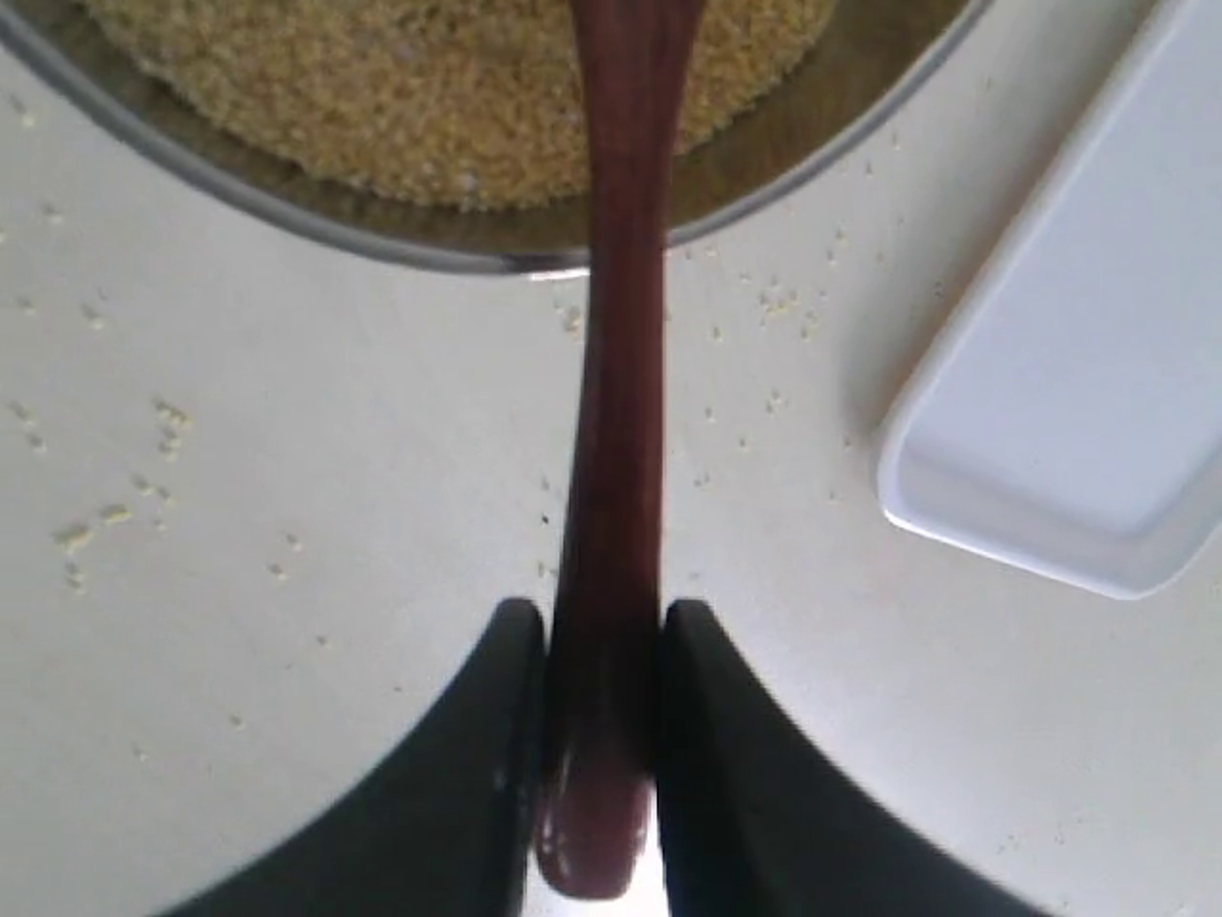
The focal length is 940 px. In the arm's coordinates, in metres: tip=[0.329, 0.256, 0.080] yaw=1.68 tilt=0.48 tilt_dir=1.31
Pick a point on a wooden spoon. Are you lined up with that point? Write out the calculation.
Wooden spoon: pixel (634, 42)
Going straight down, the gripper lands at: (413, 383)
Offset right in the picture ≈ 0.011 m
Offset up in the picture ≈ 0.072 m
Picture right, in the arm's axes = (cos(yaw), sin(yaw)) = (cos(1.68), sin(1.68)) = (-0.109, 0.994)
Picture up, in the arm's axes = (-sin(yaw), cos(yaw)) = (-0.994, -0.109)
Move = offset right × picture right + offset up × picture up = 0.011 × (-0.109, 0.994) + 0.072 × (-0.994, -0.109) = (-0.073, 0.003) m
New position = tip + move = (0.329, 0.256) + (-0.073, 0.003) = (0.256, 0.259) m
Distance to move = √((-0.073)² + 0.003²) = 0.073 m
Lined up (within 0.02 m)? 0.073 ≥ 0.02, so no
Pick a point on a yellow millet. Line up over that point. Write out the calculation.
Yellow millet: pixel (405, 100)
Going straight down, the gripper lands at: (413, 383)
Offset right in the picture ≈ -0.011 m
Offset up in the picture ≈ 0.065 m
Picture right, in the arm's axes = (cos(yaw), sin(yaw)) = (cos(1.68), sin(1.68)) = (-0.109, 0.994)
Picture up, in the arm's axes = (-sin(yaw), cos(yaw)) = (-0.994, -0.109)
Move = offset right × picture right + offset up × picture up = -0.011 × (-0.109, 0.994) + 0.065 × (-0.994, -0.109) = (-0.063, -0.018) m
New position = tip + move = (0.329, 0.256) + (-0.063, -0.018) = (0.266, 0.238) m
Distance to move = √((-0.063)² + (-0.018)²) = 0.066 m
Lined up to begin with (within 0.02 m)? 0.066 ≥ 0.02, so no
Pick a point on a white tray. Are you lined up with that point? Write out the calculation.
White tray: pixel (1054, 430)
Going straight down, the gripper lands at: (413, 383)
Offset right in the picture ≈ 0.196 m
Offset up in the picture ≈ -0.058 m
Picture right, in the arm's axes = (cos(yaw), sin(yaw)) = (cos(1.68), sin(1.68)) = (-0.109, 0.994)
Picture up, in the arm's axes = (-sin(yaw), cos(yaw)) = (-0.994, -0.109)
Move = offset right × picture right + offset up × picture up = 0.196 × (-0.109, 0.994) + (-0.058) × (-0.994, -0.109) = (0.036, 0.201) m
New position = tip + move = (0.329, 0.256) + (0.036, 0.201) = (0.365, 0.457) m
Distance to move = √(0.036² + 0.201²) = 0.204 m
Lined up (within 0.02 m)? 0.204 ≥ 0.02, so no
